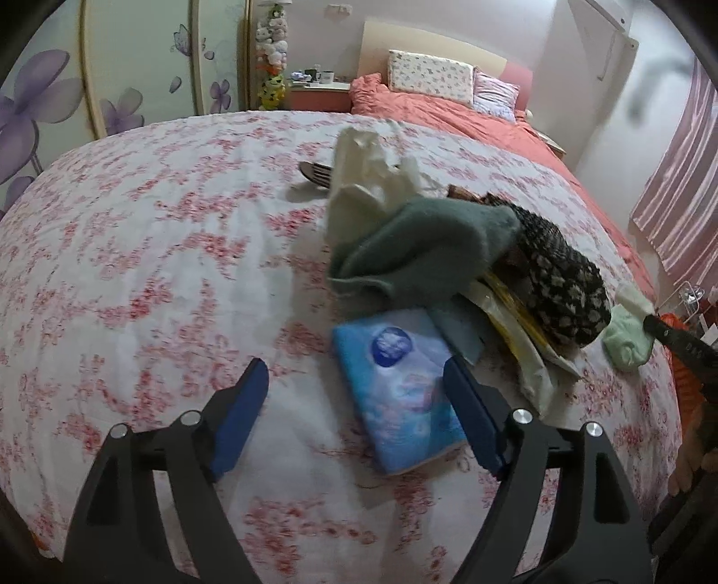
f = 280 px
Farther one, pixel (321, 169) or the black flowered cloth? Reply in plain English.
The farther one is pixel (321, 169).
Let me check the distance from pixel (293, 376) to pixel (272, 210). Report lengths in cm. No need to be exact. Reply in plain English.
That's roughly 14 cm.
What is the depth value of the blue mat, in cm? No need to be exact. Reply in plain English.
I don't see any blue mat in this image.
Can you tell how far the blue tissue pack is from the camera, in cm? No need to be exact. Reply in plain English.
I'd say 12 cm.
Give the depth of the grey-green cloth relative to the camera. Report lengths in cm. No need to be exact. Reply in plain English.
Approximately 13 cm.
At what distance from the camera does the crumpled white bag seen at (368, 180) appear, in cm? No need to be exact. Reply in plain English.
Looks like 14 cm.
